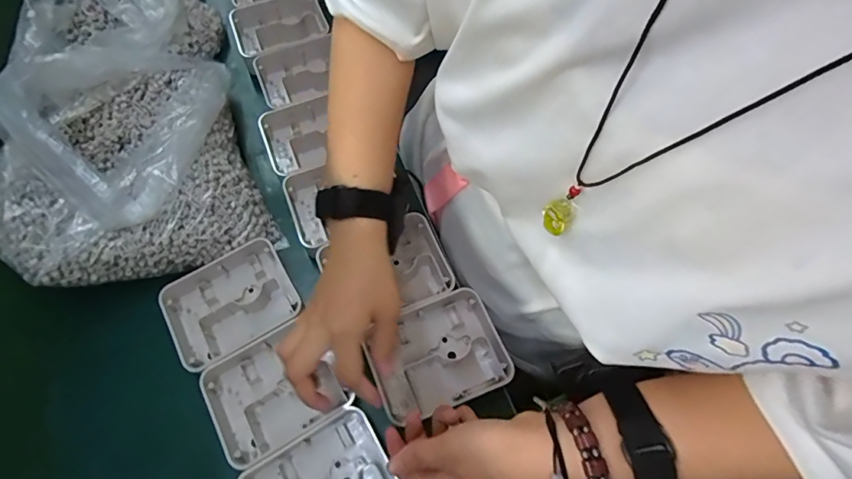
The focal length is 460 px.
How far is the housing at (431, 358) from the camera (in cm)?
46.5
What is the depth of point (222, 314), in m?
0.471
